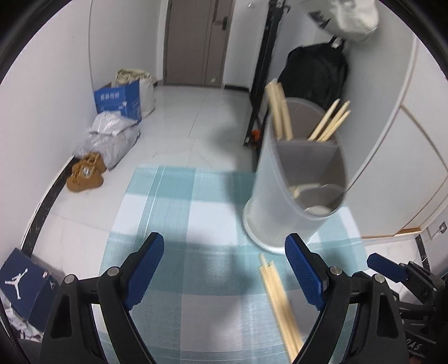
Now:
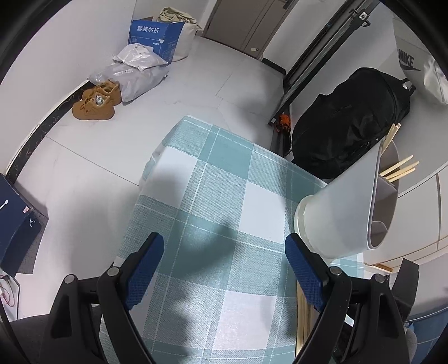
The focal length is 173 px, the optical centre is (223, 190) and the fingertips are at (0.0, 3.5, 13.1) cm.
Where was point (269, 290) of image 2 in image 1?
[228, 290]
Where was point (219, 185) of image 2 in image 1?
[167, 211]
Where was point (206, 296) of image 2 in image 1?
[165, 301]
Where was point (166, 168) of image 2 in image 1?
[123, 212]
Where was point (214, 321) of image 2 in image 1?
[176, 323]
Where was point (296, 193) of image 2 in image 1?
[246, 195]
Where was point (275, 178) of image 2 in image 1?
[221, 190]
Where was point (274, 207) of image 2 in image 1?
[222, 214]
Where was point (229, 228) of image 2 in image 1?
[178, 243]
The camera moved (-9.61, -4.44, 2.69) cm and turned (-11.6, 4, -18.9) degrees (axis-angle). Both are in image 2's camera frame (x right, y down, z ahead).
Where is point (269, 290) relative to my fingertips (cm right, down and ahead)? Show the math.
Same point in image 1: (228, 290)
Lens distortion: too large to triangulate
Depth by eye ≈ 18.0 cm
Right of the camera ≈ 5.6 cm
Down from the camera ≈ 12.1 cm
From the fingertips = (right, down, depth) - fingertips = (5.6, 12.1, 18.0) - (0.0, 3.5, 13.1) = (5.6, 8.6, 4.9) cm
Between the fingers? no
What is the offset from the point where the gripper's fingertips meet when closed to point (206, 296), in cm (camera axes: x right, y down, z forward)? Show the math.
Same point in image 1: (165, 301)
Lens distortion: too large to triangulate
Depth by eye ≈ 15.4 cm
Right of the camera ≈ -1.8 cm
Down from the camera ≈ 10.8 cm
From the fingertips = (right, down, depth) - fingertips = (-1.8, 10.8, 15.4) - (0.0, 3.5, 13.1) = (-1.8, 7.3, 2.3) cm
Between the fingers? no
